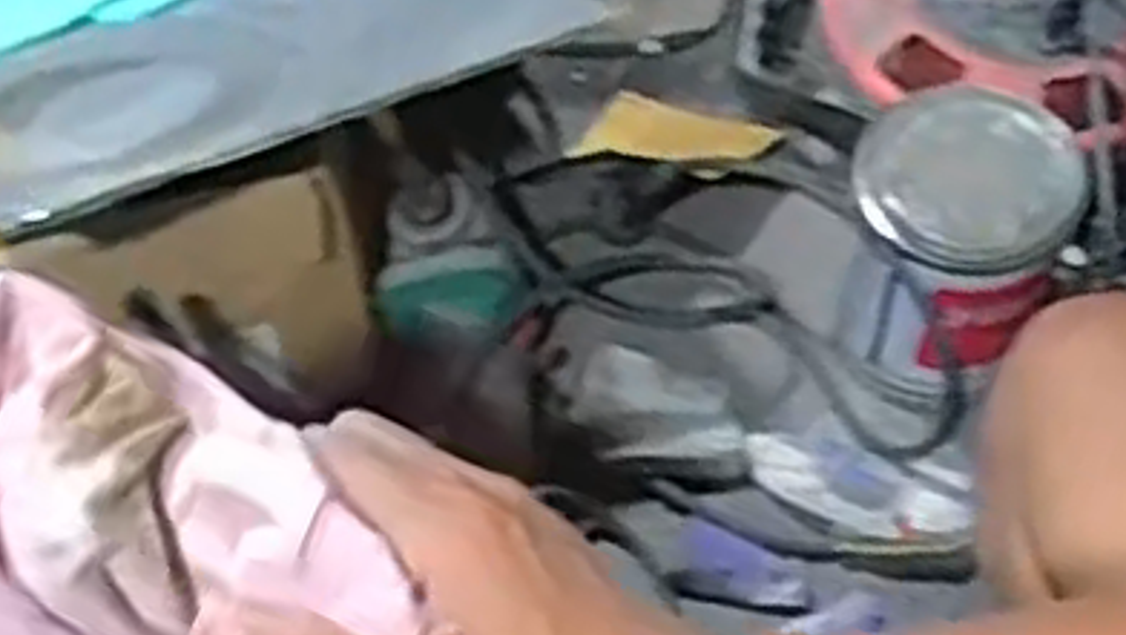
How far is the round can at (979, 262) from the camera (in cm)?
80.9
